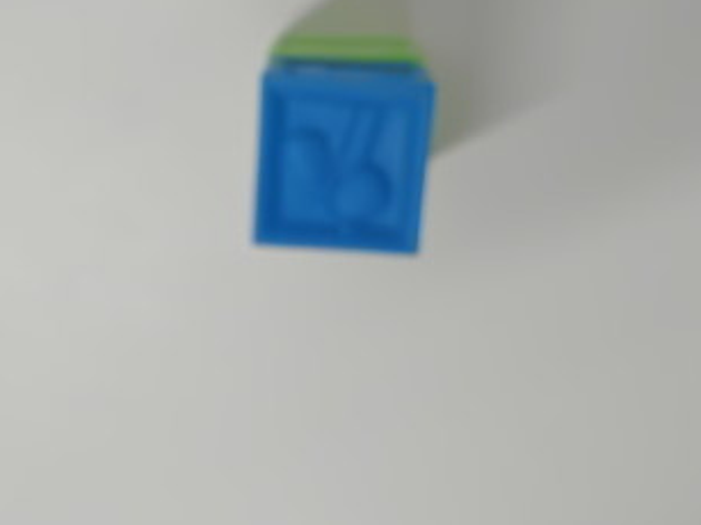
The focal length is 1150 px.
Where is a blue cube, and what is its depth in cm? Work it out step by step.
Pixel: (348, 124)
Endpoints: (261, 150), (426, 159)
Size in pixels = √((426 − 261)² + (159 − 150)²) = 165 px
Actual size ≈ 5.1 cm
Depth = focal length × actual size / size in pixels = 1150 × 5.1 / 165 = 35.5 cm
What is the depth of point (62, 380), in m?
0.49
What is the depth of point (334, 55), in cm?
40.7
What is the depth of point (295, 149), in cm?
35.9
